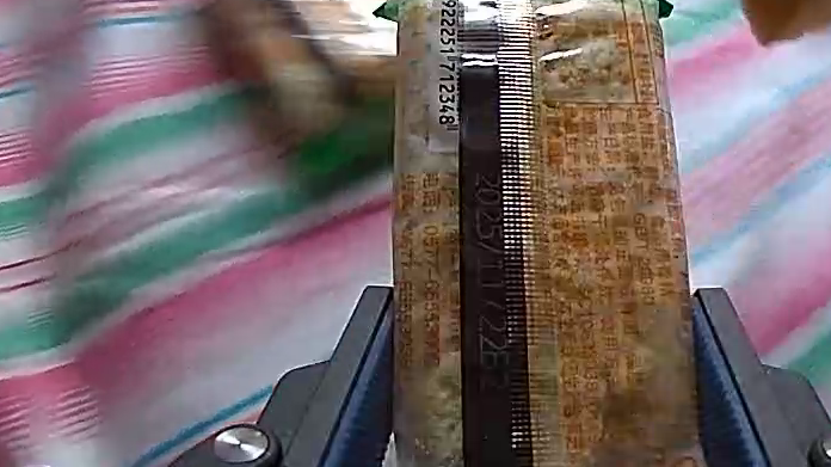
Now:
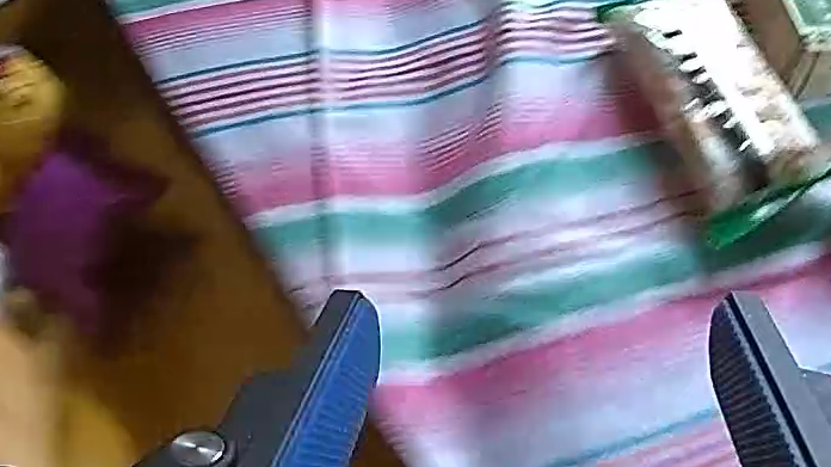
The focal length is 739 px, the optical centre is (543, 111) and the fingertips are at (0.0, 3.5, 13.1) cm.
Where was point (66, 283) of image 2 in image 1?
out of view
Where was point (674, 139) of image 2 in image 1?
[262, 73]
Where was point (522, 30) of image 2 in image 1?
out of view
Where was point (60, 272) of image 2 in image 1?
out of view
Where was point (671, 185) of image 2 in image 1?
[268, 124]
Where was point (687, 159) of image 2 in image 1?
[274, 91]
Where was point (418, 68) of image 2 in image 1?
[27, 55]
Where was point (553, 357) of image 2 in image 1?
[167, 323]
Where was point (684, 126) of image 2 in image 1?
[266, 56]
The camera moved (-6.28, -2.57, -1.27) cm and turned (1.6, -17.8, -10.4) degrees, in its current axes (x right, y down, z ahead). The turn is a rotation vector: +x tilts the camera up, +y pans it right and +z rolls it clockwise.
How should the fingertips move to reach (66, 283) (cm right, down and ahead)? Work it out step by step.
Same point in image 1: out of view, so can't triangulate
Estimated depth ≈ 20.7 cm
Right of the camera ≈ -16.2 cm
Down from the camera ≈ 5.8 cm
Offset = (right, down, depth) - fingertips = (-16.2, 5.8, 20.7) - (0.0, 3.5, 13.1) = (-16.2, 2.3, 7.6) cm
Between the fingers? no
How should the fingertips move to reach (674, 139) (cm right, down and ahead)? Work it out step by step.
Same point in image 1: (262, 73)
Lens distortion: too large to triangulate
Estimated depth ≈ 27.1 cm
Right of the camera = (x - centre x) * depth / focal length = (674 - 543) * 27.1 / 739 = 4.8 cm
Down from the camera = (y - centre y) * depth / focal length = (139 - 111) * 27.1 / 739 = 1.0 cm
Offset = (right, down, depth) - fingertips = (4.8, 1.0, 27.1) - (0.0, 3.5, 13.1) = (4.8, -2.5, 14.0) cm
Between the fingers? no
